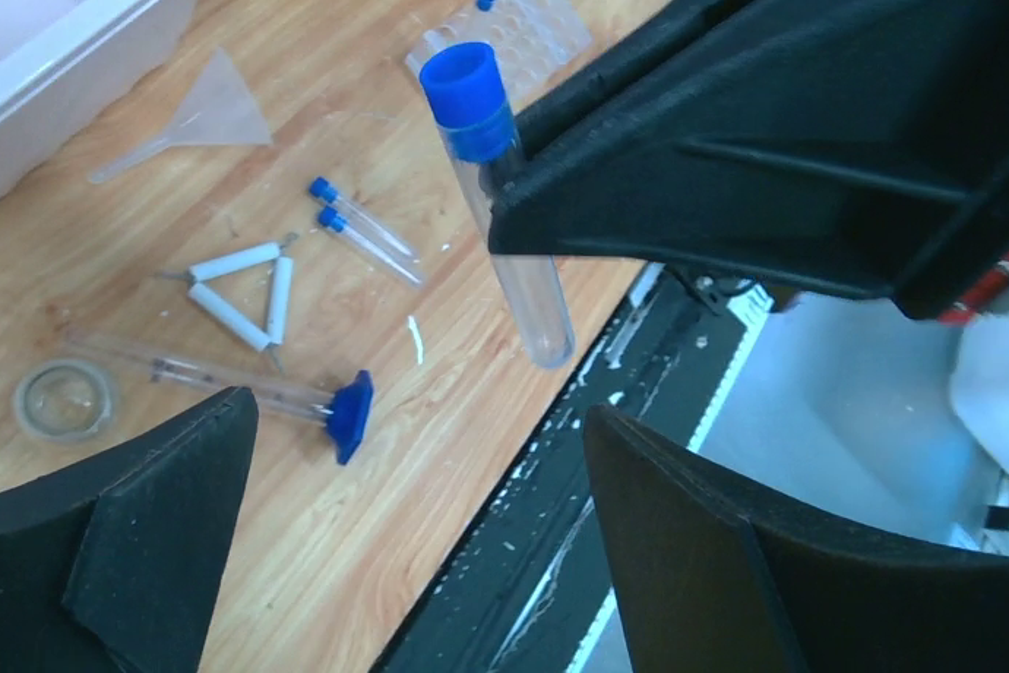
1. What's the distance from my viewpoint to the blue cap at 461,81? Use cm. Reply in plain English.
The blue cap at 461,81 is at a depth of 9.9 centimeters.
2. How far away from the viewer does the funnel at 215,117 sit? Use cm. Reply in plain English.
The funnel at 215,117 is at a depth of 38.4 centimeters.
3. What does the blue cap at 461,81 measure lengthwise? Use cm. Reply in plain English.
The maximum extent of the blue cap at 461,81 is roughly 1.9 centimeters.
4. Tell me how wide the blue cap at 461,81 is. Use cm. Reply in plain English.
The blue cap at 461,81 measures 1.2 centimeters across.
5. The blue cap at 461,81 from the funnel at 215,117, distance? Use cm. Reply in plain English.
The real-world distance between the blue cap at 461,81 and the funnel at 215,117 is approximately 32.7 centimeters.
